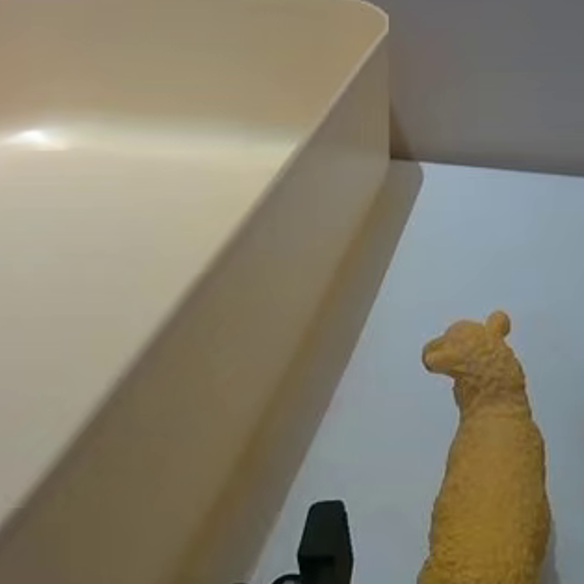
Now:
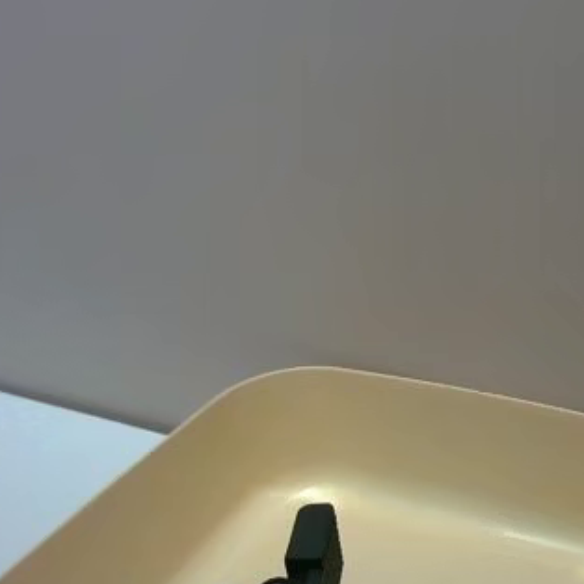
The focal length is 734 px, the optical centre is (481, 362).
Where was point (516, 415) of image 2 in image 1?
[226, 4]
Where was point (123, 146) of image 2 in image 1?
out of view
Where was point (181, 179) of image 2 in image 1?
out of view
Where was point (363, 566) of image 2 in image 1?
[93, 187]
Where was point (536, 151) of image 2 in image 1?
out of view
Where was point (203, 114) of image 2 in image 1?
out of view
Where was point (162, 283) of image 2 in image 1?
out of view
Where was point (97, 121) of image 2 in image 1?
out of view
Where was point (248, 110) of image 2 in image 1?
out of view
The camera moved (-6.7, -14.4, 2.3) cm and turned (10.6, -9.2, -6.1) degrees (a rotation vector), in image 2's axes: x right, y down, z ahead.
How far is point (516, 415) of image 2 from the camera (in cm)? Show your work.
Same point in image 1: (226, 4)
Lens distortion: small
With the camera's turn undone = (226, 4) rotated by (-10.6, 9.2, 6.1) degrees = (393, 153)
Disparity in y = 153 − 415 = -262 px
Pixels from centre = 153 − 362 = -209 px
Depth = (focal length × move down − pixels from centre × move ahead) / disparity = (734 × (-14.4) − (-209) × 2.3) / (-262) = (-10569.6 − (-480.7)) / (-262) = -10088.9 / (-262) = 38.5 cm
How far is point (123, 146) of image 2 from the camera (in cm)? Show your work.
Same point in image 1: out of view, so can't triangulate
Depth ≈ 38.3 cm
